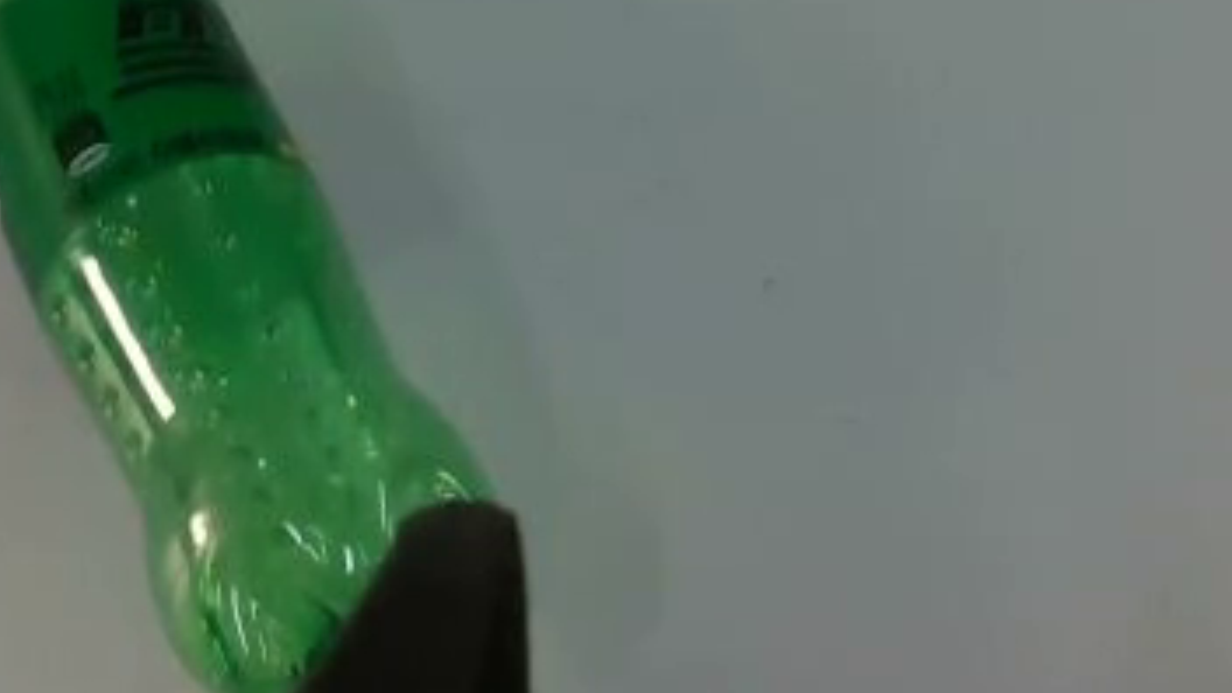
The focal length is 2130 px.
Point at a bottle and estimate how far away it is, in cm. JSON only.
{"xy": [176, 246], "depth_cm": 39.9}
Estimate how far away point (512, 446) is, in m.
0.44
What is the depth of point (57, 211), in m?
0.41
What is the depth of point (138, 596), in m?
0.42
